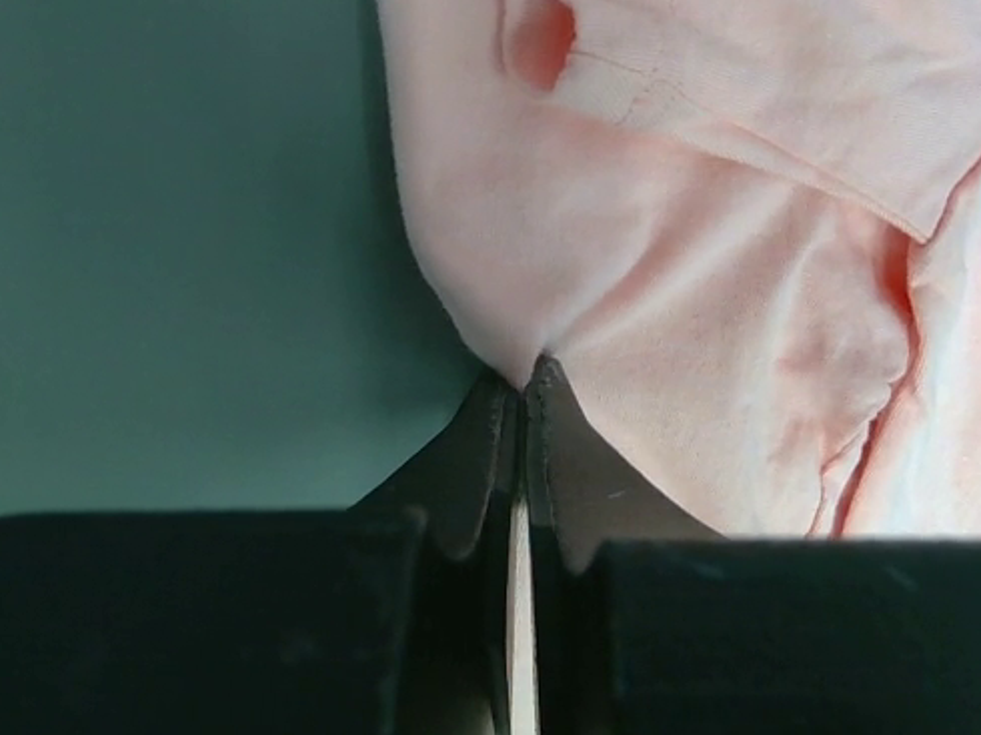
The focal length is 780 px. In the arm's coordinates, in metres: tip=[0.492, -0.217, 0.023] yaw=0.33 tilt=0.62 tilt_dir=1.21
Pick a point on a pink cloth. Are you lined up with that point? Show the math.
Pink cloth: pixel (771, 81)
Going straight down, the gripper lands at: (521, 378)
Gap right in the image: about 0.046 m
Gap up in the image: about 0.053 m
Image right, in the arm's axes = (cos(yaw), sin(yaw)) = (cos(0.33), sin(0.33)) = (0.946, 0.324)
Image up, in the arm's axes = (-sin(yaw), cos(yaw)) = (-0.324, 0.946)
Move = gap right * image right + gap up * image up = 0.046 * (0.946, 0.324) + 0.053 * (-0.324, 0.946) = (0.026, 0.065) m
Target = tip + move = (0.492, -0.217) + (0.026, 0.065) = (0.518, -0.152) m
Distance to move = sqrt(0.026^2 + 0.065^2) = 0.070 m
Lined up (within 0.02 m)? 0.070 >= 0.02, so no
